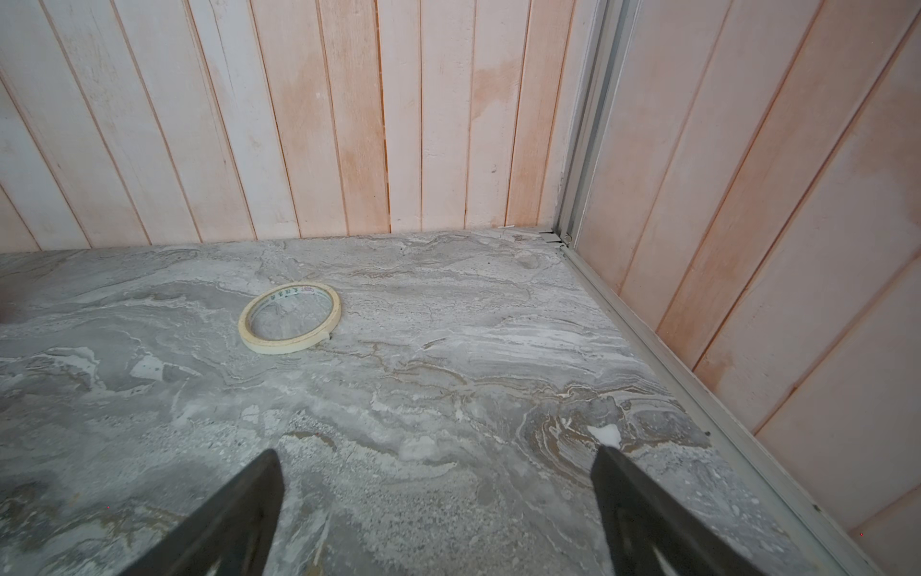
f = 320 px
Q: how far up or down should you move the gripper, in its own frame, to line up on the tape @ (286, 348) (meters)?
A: 0.084 meters down
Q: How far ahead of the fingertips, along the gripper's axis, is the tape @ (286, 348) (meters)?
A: 0.163 meters
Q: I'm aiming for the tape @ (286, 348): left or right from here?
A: left
